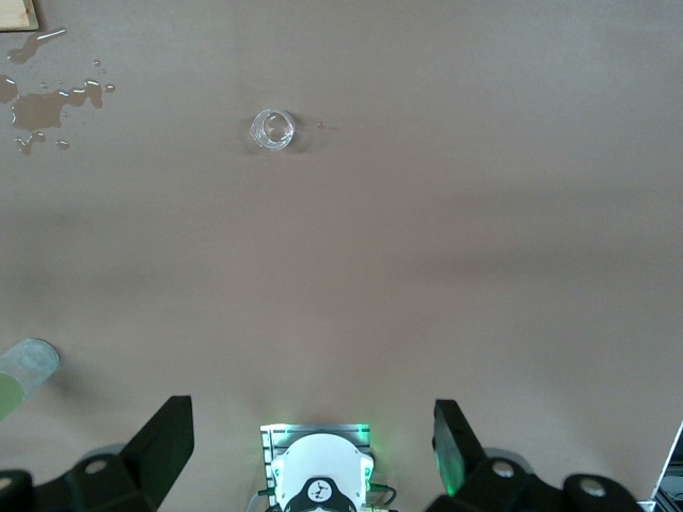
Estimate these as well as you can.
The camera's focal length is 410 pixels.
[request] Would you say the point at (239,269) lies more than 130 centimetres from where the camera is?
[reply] nope
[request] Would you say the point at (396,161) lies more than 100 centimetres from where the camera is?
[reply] nope
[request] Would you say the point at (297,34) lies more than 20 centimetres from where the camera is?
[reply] yep
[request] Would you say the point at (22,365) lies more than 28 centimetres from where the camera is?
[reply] yep
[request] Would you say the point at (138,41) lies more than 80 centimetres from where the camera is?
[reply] nope
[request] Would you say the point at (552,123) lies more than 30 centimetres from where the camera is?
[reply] yep
